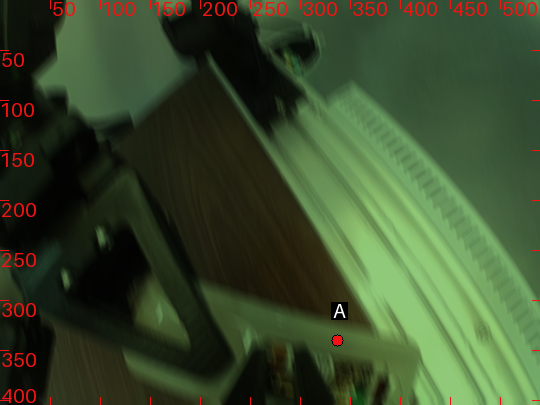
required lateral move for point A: right
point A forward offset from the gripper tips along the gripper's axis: 0.8 centimetres
